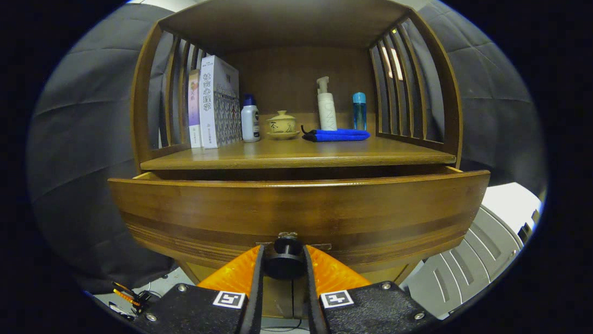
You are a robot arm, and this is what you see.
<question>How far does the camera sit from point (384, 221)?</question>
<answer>15.4cm</answer>
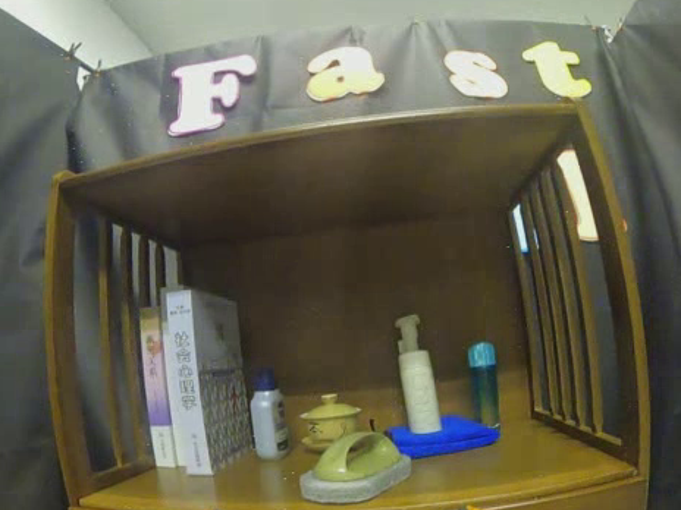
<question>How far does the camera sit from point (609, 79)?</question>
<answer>135.3cm</answer>
